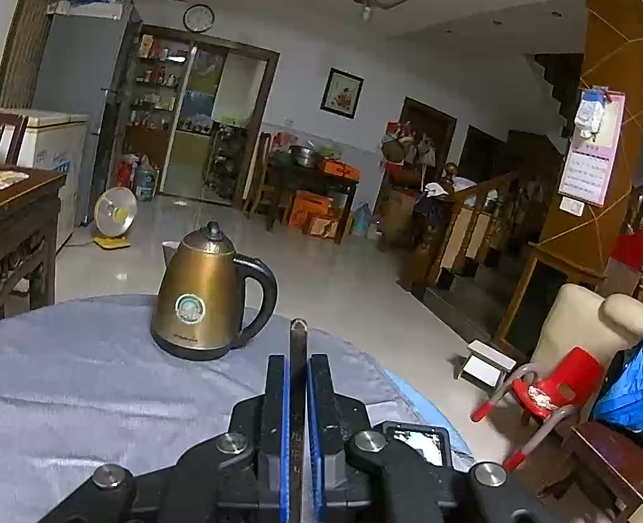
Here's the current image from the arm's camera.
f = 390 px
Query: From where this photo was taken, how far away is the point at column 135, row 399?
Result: 0.503 meters
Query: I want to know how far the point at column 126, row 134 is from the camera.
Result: 4.039 meters
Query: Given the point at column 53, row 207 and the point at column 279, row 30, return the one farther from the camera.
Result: The point at column 279, row 30
